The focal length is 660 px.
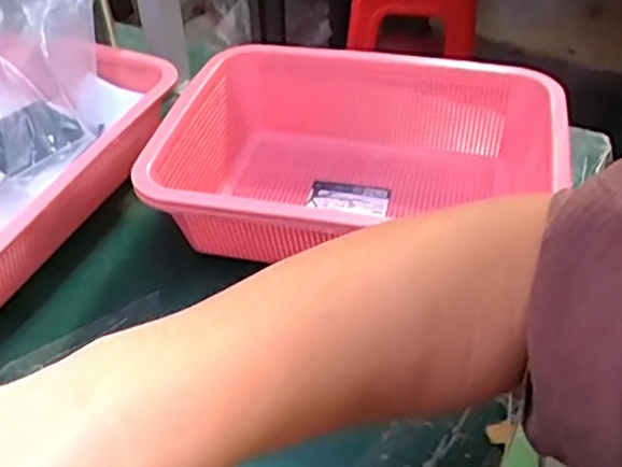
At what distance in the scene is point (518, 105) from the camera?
0.56m

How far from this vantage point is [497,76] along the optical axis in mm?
573

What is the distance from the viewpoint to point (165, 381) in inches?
7.78

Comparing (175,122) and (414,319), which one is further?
(175,122)

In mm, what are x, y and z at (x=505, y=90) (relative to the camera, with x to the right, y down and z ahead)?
(166, -122, 568)

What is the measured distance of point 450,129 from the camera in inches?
24.12

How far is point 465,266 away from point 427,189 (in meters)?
0.33

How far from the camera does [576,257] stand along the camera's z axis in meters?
0.24

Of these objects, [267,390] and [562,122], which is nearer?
[267,390]

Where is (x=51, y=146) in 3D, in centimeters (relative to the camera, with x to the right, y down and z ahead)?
(-21.1, -7.0, 54.0)

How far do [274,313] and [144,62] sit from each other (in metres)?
0.45

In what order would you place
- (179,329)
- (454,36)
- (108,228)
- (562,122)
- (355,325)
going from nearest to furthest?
(179,329)
(355,325)
(562,122)
(108,228)
(454,36)

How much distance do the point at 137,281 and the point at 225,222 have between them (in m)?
0.10

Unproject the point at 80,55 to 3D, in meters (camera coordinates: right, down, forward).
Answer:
(-0.199, -0.154, 0.573)

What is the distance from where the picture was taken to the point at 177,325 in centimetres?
21.2

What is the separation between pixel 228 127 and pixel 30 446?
16.99 inches

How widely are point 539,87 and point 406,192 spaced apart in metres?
0.14

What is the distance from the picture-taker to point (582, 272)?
0.785 feet

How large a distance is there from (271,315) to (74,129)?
39.7 cm

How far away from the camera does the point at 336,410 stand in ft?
0.74

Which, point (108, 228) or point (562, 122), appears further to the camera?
point (108, 228)

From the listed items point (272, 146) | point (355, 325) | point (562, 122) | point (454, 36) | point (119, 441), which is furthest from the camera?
point (454, 36)

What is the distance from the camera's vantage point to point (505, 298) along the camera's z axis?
0.25 m
